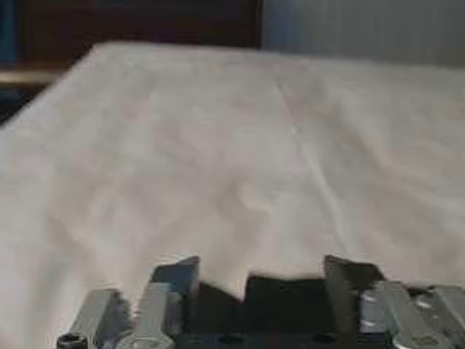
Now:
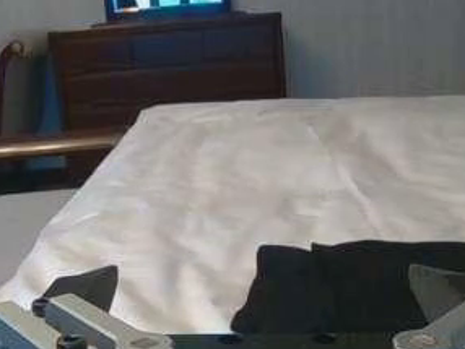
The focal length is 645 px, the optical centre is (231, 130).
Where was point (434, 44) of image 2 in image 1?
[421, 10]
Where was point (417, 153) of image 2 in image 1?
[400, 136]
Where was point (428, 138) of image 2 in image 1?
[414, 118]
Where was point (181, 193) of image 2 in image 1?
[102, 159]
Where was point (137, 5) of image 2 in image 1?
out of view
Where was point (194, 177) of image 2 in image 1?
[125, 138]
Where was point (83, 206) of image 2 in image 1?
out of view
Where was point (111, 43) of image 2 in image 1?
out of view
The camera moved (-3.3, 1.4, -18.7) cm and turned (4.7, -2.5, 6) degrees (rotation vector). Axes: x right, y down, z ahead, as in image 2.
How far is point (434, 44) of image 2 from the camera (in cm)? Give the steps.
Match in image 1: (421, 10)
Lens distortion: small
Without the rotation = (421, 10) rotated by (-4.7, 2.5, -6) degrees = (438, 42)
Disparity in x = 438 - 434 = 4 px, too small to triangulate
Depth by eye ≈ 374.7 cm
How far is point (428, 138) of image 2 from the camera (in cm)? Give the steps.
Match in image 1: (414, 118)
Lens distortion: small
Without the rotation = (414, 118) rotated by (-4.7, 2.5, -6) degrees = (445, 150)
Disparity in x = 445 - 428 = 17 px
Pixels from centre = 445 - 231 = 214 px
Depth = (focal length * move right - pixels from centre * move ahead) / disparity = (645 * (-3.3) - 214 * (-18.7)) / 17 = (-2128.5 - (-4001.8)) / 17 = 1873.3 / 17 = 110.2 cm
